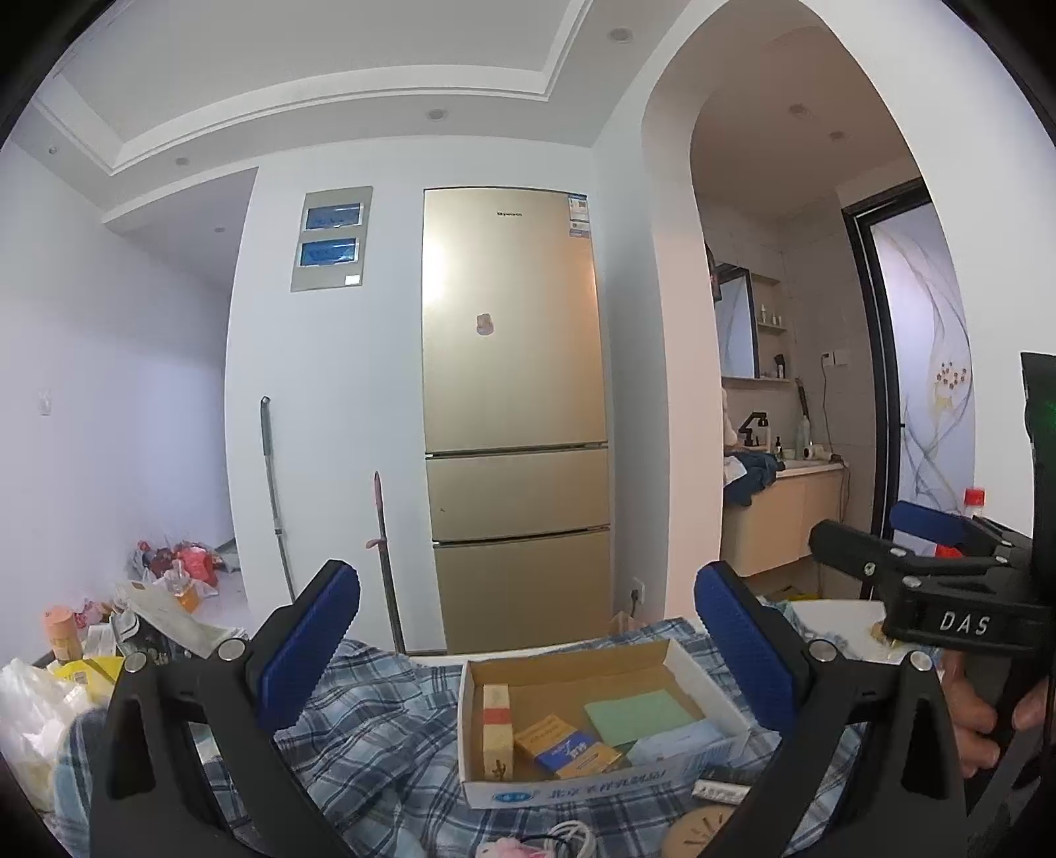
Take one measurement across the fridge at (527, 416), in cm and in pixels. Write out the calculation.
Actual size ≈ 51.6 cm
Endpoints: (424, 422), (604, 413)
Size in pixels = √((604 - 424)² + (422 - 413)²) = 180 px
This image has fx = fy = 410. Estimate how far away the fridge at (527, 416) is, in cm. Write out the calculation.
Distance from the camera = focal length × actual size / size in pixels = 410 × 51.6 / 180 = 117.5 cm
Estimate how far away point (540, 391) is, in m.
1.140
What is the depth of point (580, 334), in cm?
116.0
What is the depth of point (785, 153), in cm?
128.3
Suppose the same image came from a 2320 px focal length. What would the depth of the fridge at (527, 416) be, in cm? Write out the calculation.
Distance from the camera = focal length × actual size / size in pixels = 2320 × 51.6 / 180 = 665.1 cm
